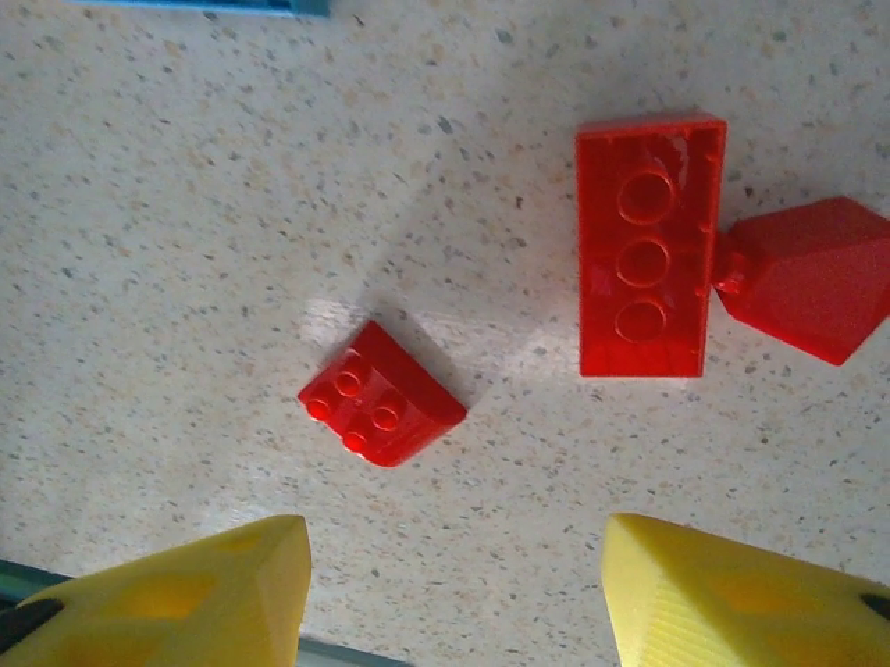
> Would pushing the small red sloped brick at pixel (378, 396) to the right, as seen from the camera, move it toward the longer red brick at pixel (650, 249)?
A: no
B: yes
B: yes
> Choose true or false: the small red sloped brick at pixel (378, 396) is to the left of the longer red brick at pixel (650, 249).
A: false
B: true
B: true
